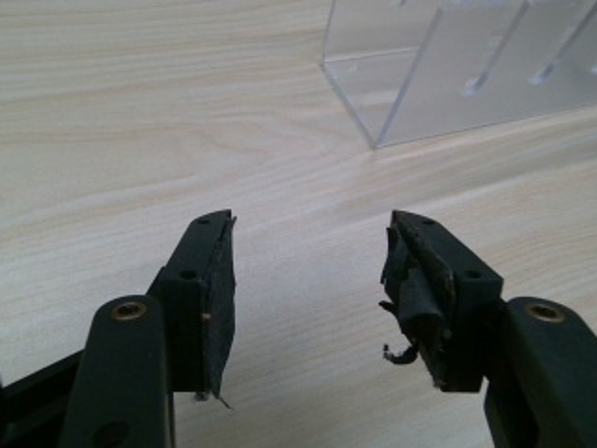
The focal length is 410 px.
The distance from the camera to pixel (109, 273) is 14.4 centimetres.
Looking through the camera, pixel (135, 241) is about 15.2 centimetres away.
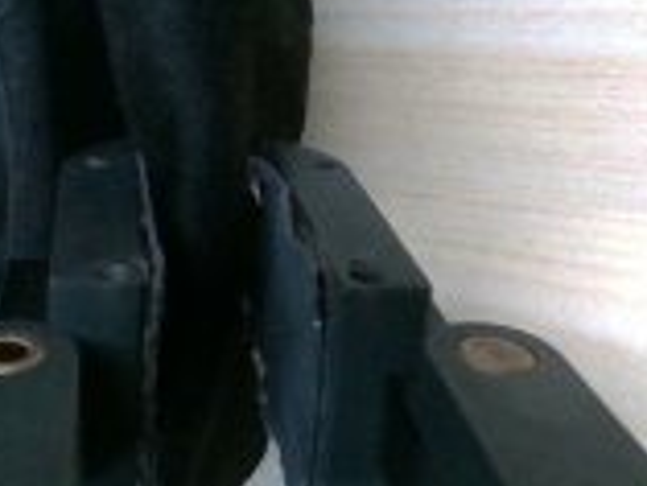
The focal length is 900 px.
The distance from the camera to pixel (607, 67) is 13.7 centimetres.
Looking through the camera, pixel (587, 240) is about 14.3 centimetres away.
